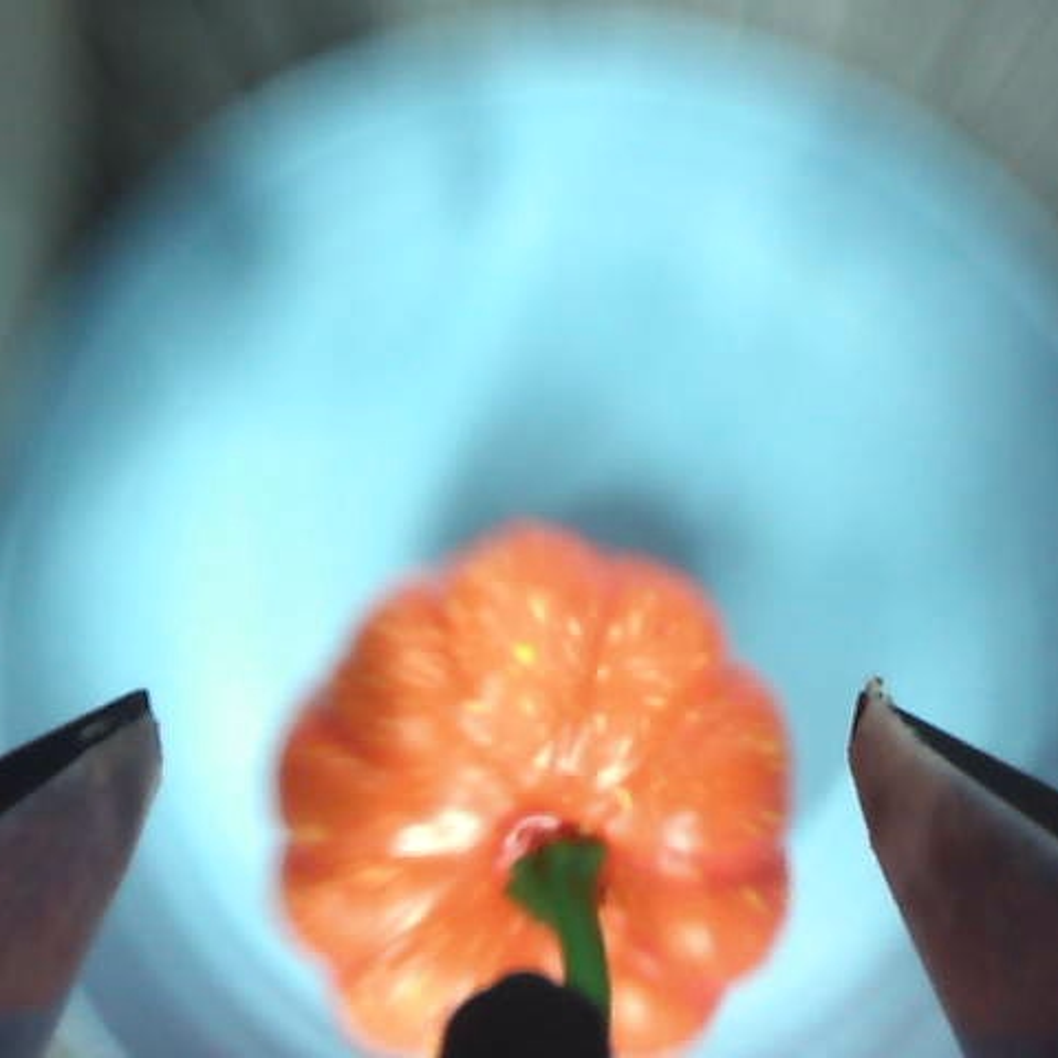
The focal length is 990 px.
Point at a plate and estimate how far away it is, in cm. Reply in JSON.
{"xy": [668, 395], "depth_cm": 18.8}
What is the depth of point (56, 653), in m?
0.186
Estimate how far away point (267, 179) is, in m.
0.171
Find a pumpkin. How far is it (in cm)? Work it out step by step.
Position in the image: (534, 785)
Edges: (281, 790), (787, 790)
Apparent size = 787 - 281 = 506 px
Physical size ≈ 7.1 cm
Distance from the camera = focal length × physical size / apparent size = 990 × 7.1 / 506 = 13.9 cm
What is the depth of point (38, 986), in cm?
10.2
